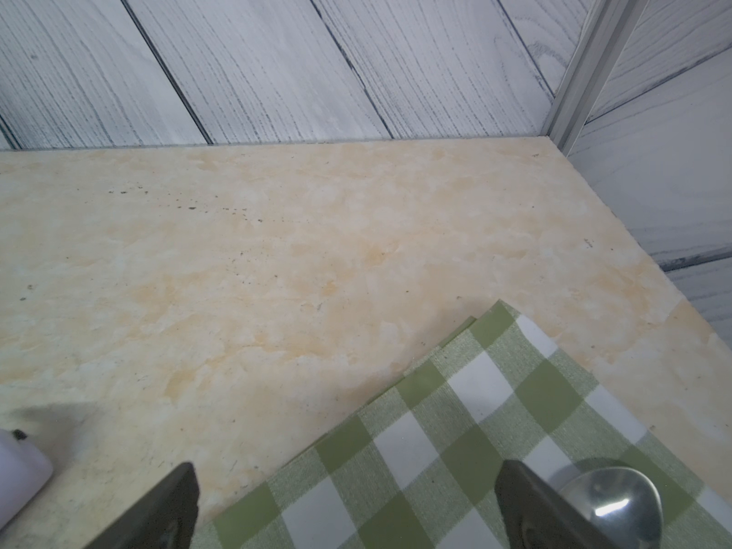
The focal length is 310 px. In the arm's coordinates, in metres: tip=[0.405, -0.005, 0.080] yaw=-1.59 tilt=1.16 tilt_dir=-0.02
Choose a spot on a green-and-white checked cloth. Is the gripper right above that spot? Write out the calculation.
Green-and-white checked cloth: pixel (463, 427)
Going straight down, the gripper lands at: (354, 495)
Gap right in the image ≈ 0.053 m
Gap up in the image ≈ 0.027 m
Image right, in the arm's axes = (cos(yaw), sin(yaw)) = (cos(-1.59), sin(-1.59)) = (-0.019, -1.000)
Image up, in the arm's axes = (-sin(yaw), cos(yaw)) = (1.000, -0.019)
Move = gap right · image right + gap up · image up = 0.053 · (-0.019, -1.000) + 0.027 · (1.000, -0.019) = (0.026, -0.054) m
Goal = tip + move = (0.405, -0.005) + (0.026, -0.054) = (0.431, -0.059) m
Distance to move = √(0.026² + (-0.054)²) = 0.060 m
Lined up (within 0.02 m)? 0.060 ≥ 0.02, so no
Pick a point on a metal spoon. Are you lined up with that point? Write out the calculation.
Metal spoon: pixel (616, 499)
Going straight down, the gripper lands at: (354, 495)
Gap right in the image ≈ 0.107 m
Gap up in the image ≈ -0.001 m
Image right, in the arm's axes = (cos(yaw), sin(yaw)) = (cos(-1.59), sin(-1.59)) = (-0.019, -1.000)
Image up, in the arm's axes = (-sin(yaw), cos(yaw)) = (1.000, -0.019)
Move = gap right · image right + gap up · image up = 0.107 · (-0.019, -1.000) + (-0.001) · (1.000, -0.019) = (-0.003, -0.107) m
Goal = tip + move = (0.405, -0.005) + (-0.003, -0.107) = (0.402, -0.112) m
Distance to move = √((-0.003)² + (-0.107)²) = 0.107 m
Lined up (within 0.02 m)? 0.107 ≥ 0.02, so no
